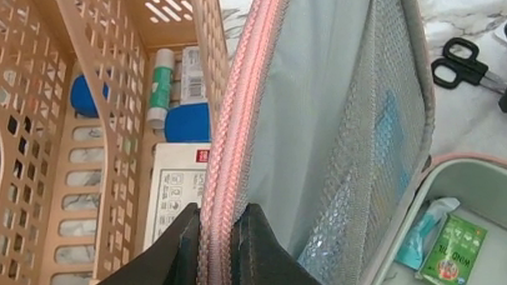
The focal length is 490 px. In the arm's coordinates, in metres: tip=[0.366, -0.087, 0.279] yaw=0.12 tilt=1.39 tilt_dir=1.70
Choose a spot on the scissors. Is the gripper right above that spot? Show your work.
Scissors: at (466, 66)
Going straight down, the gripper lands at: (220, 214)
Error right in the picture ≈ 0.209 m
Error up in the picture ≈ 0.248 m
Picture right, in the arm's axes = (cos(yaw), sin(yaw)) = (cos(0.12), sin(0.12)) = (0.993, 0.120)
Picture up, in the arm's axes = (-sin(yaw), cos(yaw)) = (-0.120, 0.993)
Move = error right * picture right + error up * picture up = 0.209 * (0.993, 0.120) + 0.248 * (-0.120, 0.993) = (0.178, 0.271) m
Target = tip + move = (0.366, -0.087) + (0.178, 0.271) = (0.544, 0.184) m
Length of the move = sqrt(0.178^2 + 0.271^2) = 0.324 m
Lined up (within 0.02 m)? 0.324 >= 0.02, so no
